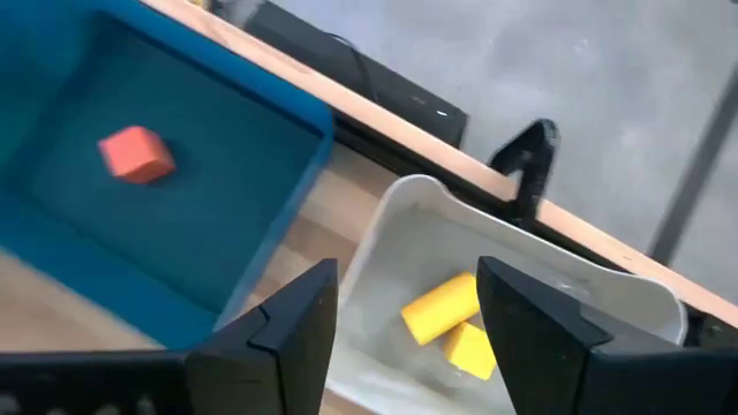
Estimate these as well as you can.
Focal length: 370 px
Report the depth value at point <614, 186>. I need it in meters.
approx. 1.175 m
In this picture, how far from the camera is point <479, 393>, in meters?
approx. 0.298 m
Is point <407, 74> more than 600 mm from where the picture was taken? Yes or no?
yes
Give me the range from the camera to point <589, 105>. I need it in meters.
approx. 1.218 m
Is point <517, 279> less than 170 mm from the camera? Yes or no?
yes
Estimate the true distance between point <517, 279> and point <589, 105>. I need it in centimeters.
approx. 136.0 cm
